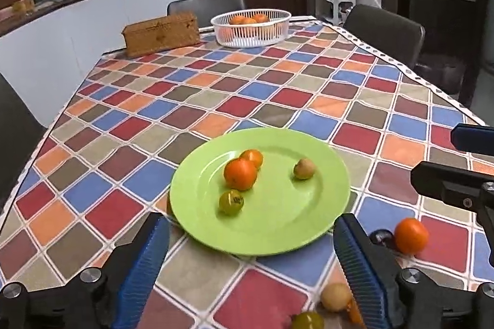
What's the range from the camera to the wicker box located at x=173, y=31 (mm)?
~901 mm.
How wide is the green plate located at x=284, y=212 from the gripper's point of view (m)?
~0.216 m.
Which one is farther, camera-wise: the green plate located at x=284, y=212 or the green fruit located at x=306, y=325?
The green plate.
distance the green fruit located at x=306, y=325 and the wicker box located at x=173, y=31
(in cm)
~91.7 cm.
